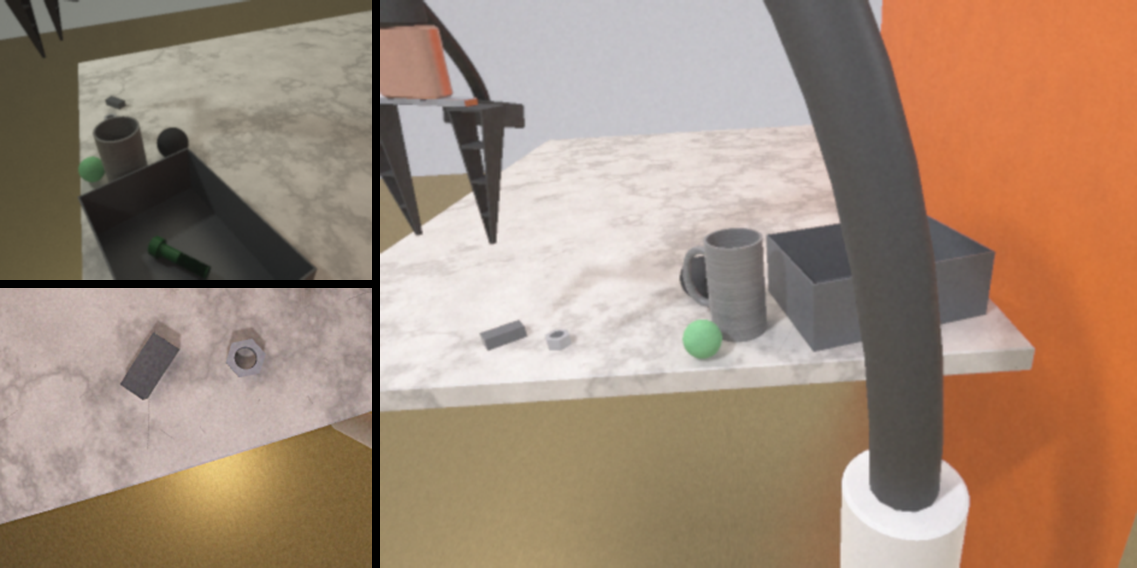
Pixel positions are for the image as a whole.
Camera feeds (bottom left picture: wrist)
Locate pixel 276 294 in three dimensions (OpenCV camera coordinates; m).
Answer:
(0.068, -0.103, 0.229)

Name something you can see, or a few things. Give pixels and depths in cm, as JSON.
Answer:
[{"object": "nut", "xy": [258, 357], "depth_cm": 22.6}, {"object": "block", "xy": [149, 367], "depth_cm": 23.5}]

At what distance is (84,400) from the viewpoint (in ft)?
0.857

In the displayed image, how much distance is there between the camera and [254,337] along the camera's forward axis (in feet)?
0.777

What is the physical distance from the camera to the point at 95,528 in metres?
1.242

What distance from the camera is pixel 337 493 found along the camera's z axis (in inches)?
43.23

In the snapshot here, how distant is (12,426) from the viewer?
0.274 meters

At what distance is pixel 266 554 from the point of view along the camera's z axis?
1.170 metres

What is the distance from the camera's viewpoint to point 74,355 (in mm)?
256

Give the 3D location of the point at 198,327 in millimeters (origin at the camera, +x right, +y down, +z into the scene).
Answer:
(9, -77, 241)

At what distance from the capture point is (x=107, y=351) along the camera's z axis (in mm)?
252
